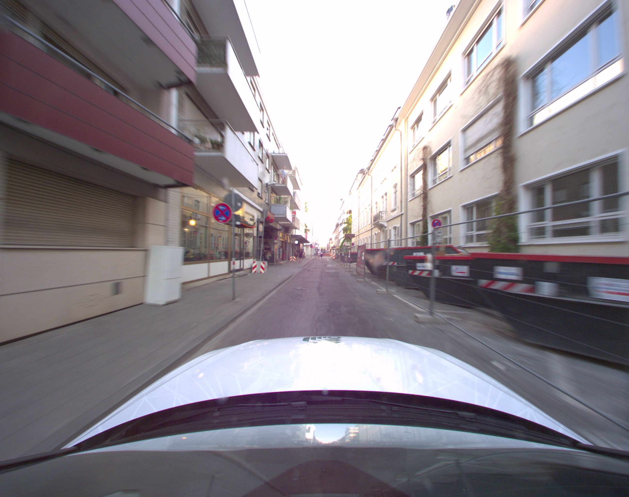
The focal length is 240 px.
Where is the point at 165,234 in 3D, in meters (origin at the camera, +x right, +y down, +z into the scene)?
(-4.42, -0.36, 6.77)

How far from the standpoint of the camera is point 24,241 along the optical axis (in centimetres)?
380

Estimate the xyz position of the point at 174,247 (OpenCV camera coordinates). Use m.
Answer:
(-3.77, 0.02, 6.13)

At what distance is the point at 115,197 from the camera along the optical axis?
550 cm

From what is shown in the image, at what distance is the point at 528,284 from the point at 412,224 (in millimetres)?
16097

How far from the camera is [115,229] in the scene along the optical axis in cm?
547

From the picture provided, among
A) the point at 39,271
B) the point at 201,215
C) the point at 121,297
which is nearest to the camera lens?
the point at 39,271

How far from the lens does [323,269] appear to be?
2112 centimetres

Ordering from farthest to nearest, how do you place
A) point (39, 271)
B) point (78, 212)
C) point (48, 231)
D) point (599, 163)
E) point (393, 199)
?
point (393, 199), point (599, 163), point (78, 212), point (48, 231), point (39, 271)

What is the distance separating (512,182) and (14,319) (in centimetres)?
1322

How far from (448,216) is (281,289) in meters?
10.4

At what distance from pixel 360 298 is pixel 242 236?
8.83 metres

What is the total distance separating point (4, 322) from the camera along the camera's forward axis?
11.0ft

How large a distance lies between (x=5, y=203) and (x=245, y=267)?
12.1 meters

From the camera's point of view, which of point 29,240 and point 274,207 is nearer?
point 29,240

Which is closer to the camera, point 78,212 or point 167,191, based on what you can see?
point 78,212

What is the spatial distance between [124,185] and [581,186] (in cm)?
1500

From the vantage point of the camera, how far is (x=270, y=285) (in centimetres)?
1032

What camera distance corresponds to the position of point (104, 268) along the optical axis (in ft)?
16.0

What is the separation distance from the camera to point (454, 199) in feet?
41.6

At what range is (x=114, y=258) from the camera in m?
5.12

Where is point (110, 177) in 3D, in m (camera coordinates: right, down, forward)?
(-4.42, -1.45, 4.98)

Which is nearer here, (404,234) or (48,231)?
(48,231)
